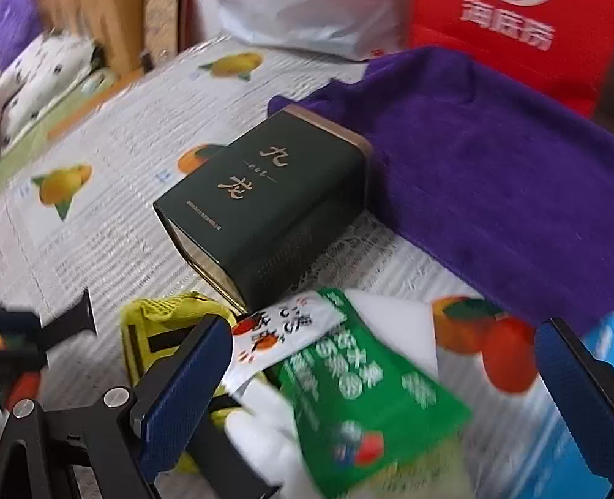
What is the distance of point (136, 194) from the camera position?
0.30m

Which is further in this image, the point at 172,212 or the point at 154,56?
the point at 154,56

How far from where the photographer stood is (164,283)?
0.25 metres

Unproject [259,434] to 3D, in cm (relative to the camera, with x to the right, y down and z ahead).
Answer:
(-2.2, 7.4, 13.9)

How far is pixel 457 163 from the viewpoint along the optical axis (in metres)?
0.28

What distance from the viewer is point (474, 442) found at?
0.17 meters

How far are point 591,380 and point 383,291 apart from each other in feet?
0.55

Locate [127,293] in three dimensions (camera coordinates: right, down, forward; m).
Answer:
(-0.128, 0.033, 0.245)

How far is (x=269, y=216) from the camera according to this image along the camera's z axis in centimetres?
19.5

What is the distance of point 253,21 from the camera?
1.295ft

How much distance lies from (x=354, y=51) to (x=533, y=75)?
0.655 ft

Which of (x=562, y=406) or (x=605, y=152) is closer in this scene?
(x=562, y=406)

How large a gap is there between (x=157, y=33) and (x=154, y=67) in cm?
17.0

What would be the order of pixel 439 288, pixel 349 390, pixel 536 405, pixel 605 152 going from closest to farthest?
pixel 349 390 < pixel 536 405 < pixel 439 288 < pixel 605 152

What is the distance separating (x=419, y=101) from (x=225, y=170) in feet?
0.72

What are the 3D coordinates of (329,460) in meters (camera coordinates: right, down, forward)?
(0.004, 0.069, 0.109)

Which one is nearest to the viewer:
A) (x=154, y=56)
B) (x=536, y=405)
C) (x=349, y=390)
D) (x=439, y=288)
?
(x=349, y=390)

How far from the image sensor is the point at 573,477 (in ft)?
0.36

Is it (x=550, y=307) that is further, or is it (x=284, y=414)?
(x=550, y=307)

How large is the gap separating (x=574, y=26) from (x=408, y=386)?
1.102 ft

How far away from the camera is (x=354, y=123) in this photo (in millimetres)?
306

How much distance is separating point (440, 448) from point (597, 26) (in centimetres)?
35.5

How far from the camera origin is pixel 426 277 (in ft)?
0.77
